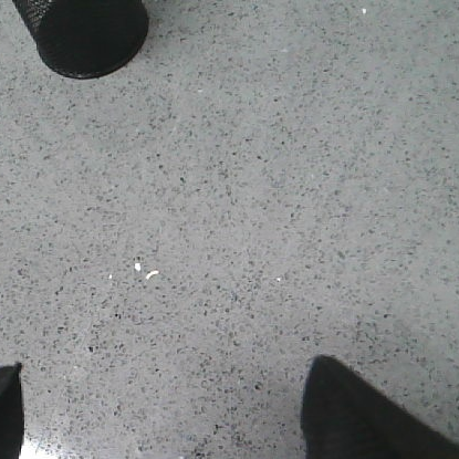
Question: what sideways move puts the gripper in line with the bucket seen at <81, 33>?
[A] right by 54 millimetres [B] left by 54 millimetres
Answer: [B]

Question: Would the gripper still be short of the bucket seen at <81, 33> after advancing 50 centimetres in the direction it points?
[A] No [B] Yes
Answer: [A]

